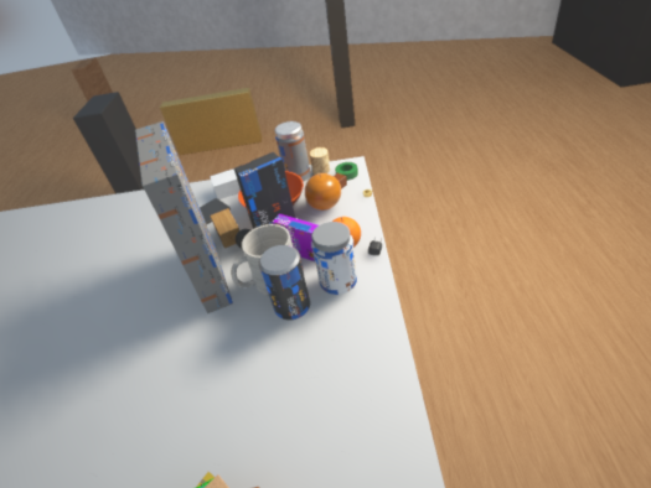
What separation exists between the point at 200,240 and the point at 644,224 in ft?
5.740

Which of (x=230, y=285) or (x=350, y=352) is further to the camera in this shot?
(x=230, y=285)

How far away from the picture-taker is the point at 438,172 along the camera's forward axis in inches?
82.31

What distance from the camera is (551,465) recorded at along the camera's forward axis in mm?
1084

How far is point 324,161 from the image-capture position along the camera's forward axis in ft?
3.297

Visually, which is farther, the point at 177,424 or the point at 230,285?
the point at 230,285

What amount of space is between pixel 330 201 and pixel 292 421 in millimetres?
459

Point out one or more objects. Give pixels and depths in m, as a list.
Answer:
- jar (334, 258): 0.670 m
- box (264, 190): 0.780 m
- block (225, 227): 0.860 m

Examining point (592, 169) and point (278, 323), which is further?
point (592, 169)

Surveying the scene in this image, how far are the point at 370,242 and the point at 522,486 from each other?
769 millimetres

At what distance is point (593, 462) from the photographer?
3.537ft

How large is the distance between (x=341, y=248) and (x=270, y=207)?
0.212 m

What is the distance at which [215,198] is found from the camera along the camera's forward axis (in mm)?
1002

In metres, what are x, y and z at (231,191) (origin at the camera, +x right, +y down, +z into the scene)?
(-0.233, -0.130, 1.009)

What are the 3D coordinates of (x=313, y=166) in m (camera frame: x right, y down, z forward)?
(-0.032, -0.192, 1.020)

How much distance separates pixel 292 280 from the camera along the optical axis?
0.645 metres

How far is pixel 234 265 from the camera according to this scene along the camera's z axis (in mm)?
706

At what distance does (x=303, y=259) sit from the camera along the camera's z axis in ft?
2.677
